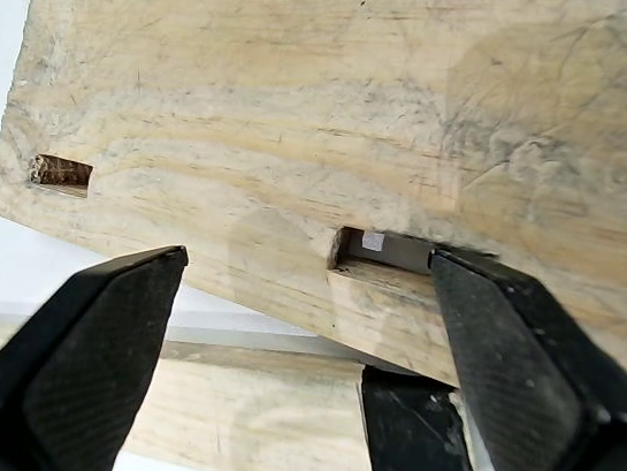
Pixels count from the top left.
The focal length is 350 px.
For this image, is the surface at <587, 2> less than 5 cm away from the camera? Return a boolean.
False
In this photo, does the surface at <480, 96> lie less than 17 cm from the point the shot was taken from? Return a boolean.
True
Is the surface at <197, 244> further away from the camera than the surface at <383, 168>? Return a boolean.
True
Estimate depth: the surface at <505, 217>. Round it. Answer in a sentence.
From the lens, the surface at <505, 217> is about 9 cm away.
Between the surface at <480, 96> and the surface at <197, 244>, what's the distance? Round it. Answer in a sentence.
The surface at <197, 244> lies at a distance from the surface at <480, 96> of about 10 cm.
